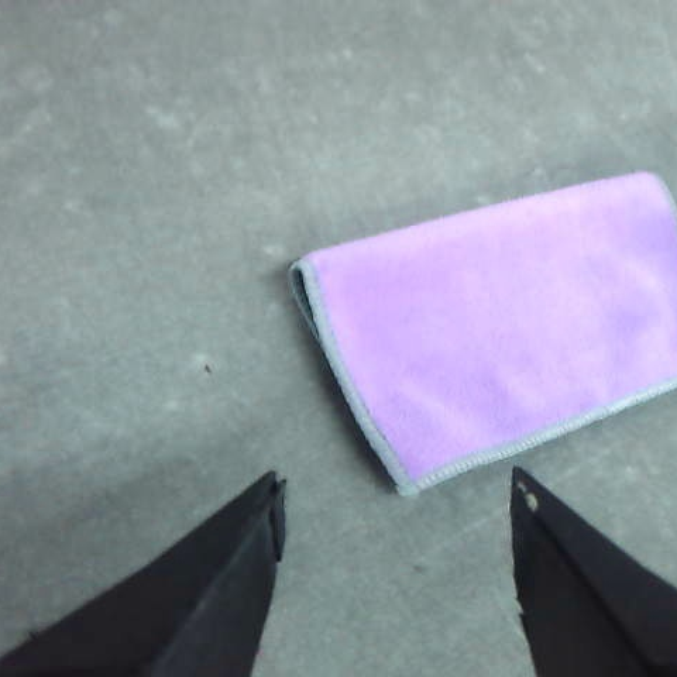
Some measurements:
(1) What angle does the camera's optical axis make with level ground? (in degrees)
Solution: About 62 degrees.
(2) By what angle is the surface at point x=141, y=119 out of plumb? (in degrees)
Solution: About 90 degrees.
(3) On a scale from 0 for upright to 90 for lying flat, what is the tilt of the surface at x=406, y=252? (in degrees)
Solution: About 80 degrees.
